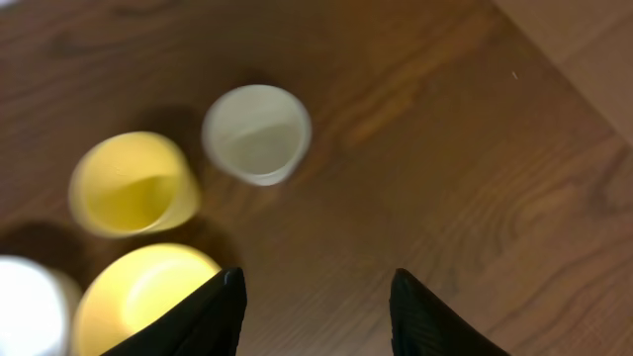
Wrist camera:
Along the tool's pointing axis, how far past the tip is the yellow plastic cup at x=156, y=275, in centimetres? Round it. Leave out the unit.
16
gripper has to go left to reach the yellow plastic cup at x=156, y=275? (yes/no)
yes
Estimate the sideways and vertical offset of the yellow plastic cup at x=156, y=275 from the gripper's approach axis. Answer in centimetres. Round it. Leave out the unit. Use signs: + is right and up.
[-15, -13]
